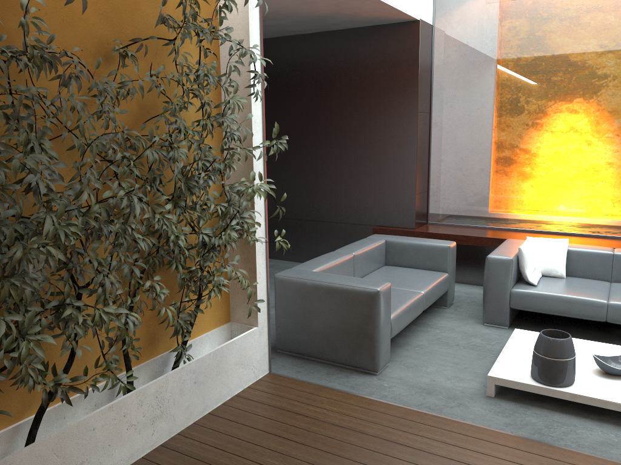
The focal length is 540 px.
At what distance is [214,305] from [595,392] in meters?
2.53

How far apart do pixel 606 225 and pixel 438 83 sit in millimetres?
2508

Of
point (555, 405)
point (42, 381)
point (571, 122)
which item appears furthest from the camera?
point (571, 122)

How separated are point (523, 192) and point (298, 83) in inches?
122

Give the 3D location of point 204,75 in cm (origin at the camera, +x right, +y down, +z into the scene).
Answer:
(-64, -95, 324)

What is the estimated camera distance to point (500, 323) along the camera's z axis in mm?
4846

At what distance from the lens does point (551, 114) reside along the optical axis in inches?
234

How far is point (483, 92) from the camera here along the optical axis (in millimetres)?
6285

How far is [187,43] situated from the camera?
3342 millimetres

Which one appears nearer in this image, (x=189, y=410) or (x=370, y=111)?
(x=189, y=410)

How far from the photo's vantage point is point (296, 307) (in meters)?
4.17

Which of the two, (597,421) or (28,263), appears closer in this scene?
(28,263)

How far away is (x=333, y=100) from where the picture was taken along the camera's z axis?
675 centimetres

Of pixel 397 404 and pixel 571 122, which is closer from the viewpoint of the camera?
pixel 397 404

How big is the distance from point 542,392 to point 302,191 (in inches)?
172

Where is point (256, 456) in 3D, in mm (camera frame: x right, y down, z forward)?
(-297, 1230, 2945)

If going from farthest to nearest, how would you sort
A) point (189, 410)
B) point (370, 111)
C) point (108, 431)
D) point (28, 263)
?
1. point (370, 111)
2. point (189, 410)
3. point (108, 431)
4. point (28, 263)

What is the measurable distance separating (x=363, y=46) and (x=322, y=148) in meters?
1.34

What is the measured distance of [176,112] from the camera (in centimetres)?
297

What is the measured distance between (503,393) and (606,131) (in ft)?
11.5

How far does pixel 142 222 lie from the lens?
3.07m

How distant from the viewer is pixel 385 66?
250 inches

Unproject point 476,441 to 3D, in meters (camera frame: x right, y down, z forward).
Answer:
(0.95, 1.19, 3.07)
